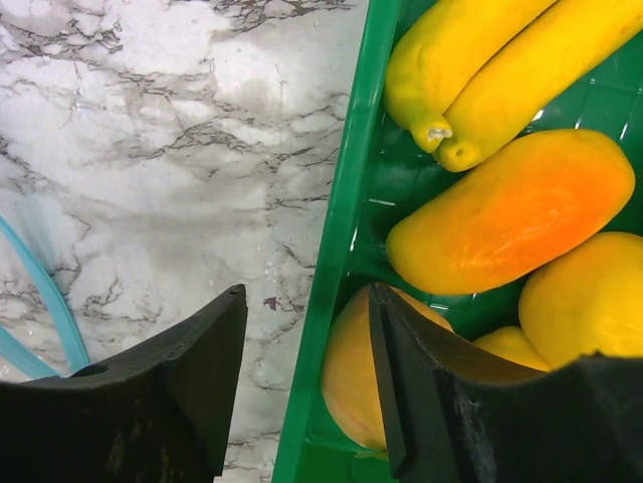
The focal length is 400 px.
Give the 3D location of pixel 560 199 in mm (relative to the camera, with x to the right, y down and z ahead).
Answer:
(102, -19, 169)

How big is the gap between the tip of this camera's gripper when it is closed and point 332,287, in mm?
27

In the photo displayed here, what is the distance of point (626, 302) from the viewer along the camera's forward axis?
0.164 m

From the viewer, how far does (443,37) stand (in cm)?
16.4

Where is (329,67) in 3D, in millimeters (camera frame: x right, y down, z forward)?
(2, -94, 208)

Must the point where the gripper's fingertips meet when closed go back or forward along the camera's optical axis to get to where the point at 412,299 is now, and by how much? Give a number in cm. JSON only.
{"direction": "forward", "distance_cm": 5.6}

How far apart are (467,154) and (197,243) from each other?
163mm

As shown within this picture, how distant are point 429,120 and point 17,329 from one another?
28.3cm

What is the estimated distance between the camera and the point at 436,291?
192 millimetres

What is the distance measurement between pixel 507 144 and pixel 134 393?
18.2 centimetres

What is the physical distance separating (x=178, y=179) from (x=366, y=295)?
12.5 cm

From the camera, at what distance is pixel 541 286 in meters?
0.193

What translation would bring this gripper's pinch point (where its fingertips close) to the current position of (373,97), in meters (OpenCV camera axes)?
(0.025, -0.077, 0.004)

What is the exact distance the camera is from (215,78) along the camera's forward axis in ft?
0.692

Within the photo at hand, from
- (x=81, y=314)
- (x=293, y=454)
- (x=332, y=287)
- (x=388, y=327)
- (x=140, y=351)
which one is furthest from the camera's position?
(x=81, y=314)

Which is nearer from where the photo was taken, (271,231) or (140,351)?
(140,351)

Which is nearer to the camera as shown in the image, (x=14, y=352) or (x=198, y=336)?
(x=198, y=336)

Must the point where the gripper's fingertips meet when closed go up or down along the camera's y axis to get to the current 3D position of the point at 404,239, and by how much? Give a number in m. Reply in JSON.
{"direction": "up", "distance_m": 0.022}

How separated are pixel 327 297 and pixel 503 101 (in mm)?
115

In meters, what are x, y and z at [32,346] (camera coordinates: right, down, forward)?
(-0.193, 0.068, 0.257)

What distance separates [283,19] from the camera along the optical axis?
0.203 m

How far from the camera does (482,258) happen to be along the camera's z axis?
0.579 feet

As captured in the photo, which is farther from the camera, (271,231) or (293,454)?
(271,231)

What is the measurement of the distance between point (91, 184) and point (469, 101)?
0.684 ft

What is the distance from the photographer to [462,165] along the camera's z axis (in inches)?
5.41

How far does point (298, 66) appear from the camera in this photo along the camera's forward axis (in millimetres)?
209

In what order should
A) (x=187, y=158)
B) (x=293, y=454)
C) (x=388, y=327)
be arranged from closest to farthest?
(x=388, y=327) → (x=293, y=454) → (x=187, y=158)
